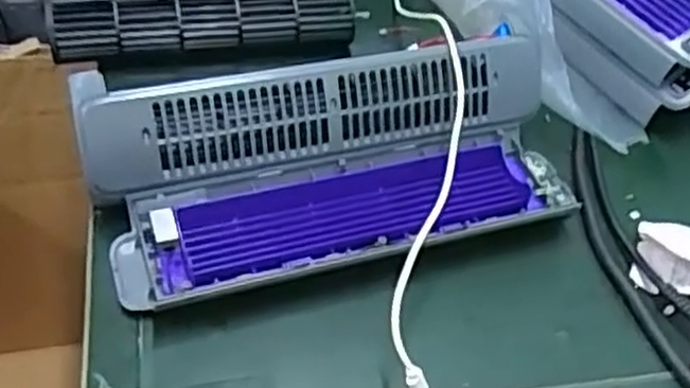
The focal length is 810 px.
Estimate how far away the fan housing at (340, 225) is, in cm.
51.2
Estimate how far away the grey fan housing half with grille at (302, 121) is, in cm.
52.3
